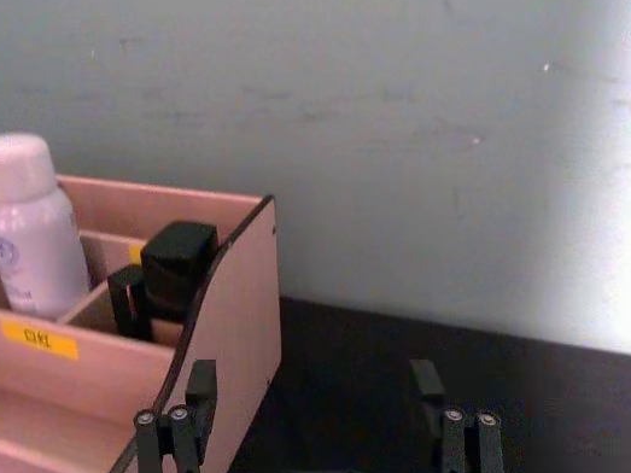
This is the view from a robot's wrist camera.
Q1. quick q: pixel (494, 320) farther from cam than pixel (109, 339)?
[A] Yes
[B] No
A1. A

Q2. Give me the depth of pixel (627, 401).
[A] 33.3 cm
[B] 65.1 cm
A2. A

Q3. Pixel (490, 33) and pixel (494, 320): distance?
[A] 22.8 cm
[B] 13.8 cm
A3. A

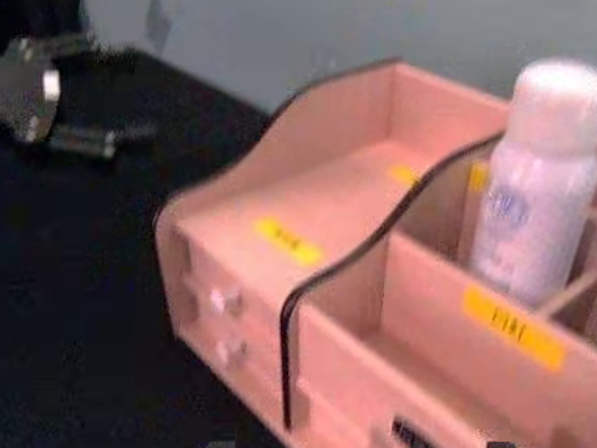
Q4. quick q: pixel (177, 278) farther from cam than pixel (409, 281)?
[A] No
[B] Yes
A4. B

Q5. Give me the depth of pixel (364, 289).
[A] 6.8 cm
[B] 11.2 cm
[C] 30.3 cm
[D] 18.4 cm
A5. C

Q6. Pixel (10, 390) and pixel (177, 278): distance?
[A] 11.4 cm
[B] 22.8 cm
A6. A

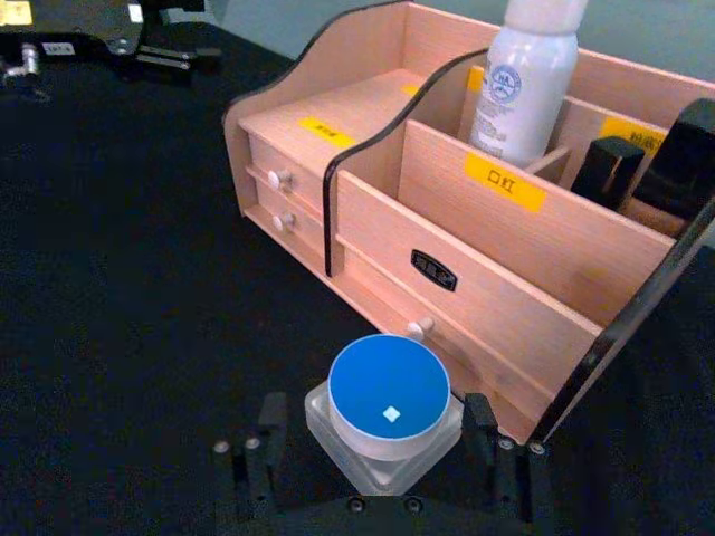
Q7. quick q: pixel (297, 337) farther from cam than pixel (577, 273)?
[A] No
[B] Yes
A7. B

Q8. Give me the depth of pixel (540, 209).
[A] 63.5 cm
[B] 22.8 cm
[C] 45.1 cm
[D] 32.1 cm
A8. B

Q9. Pixel (329, 346) and pixel (422, 45): distance?
[A] 26.8 cm
[B] 12.3 cm
[C] 126.9 cm
[D] 58.3 cm
A9. A

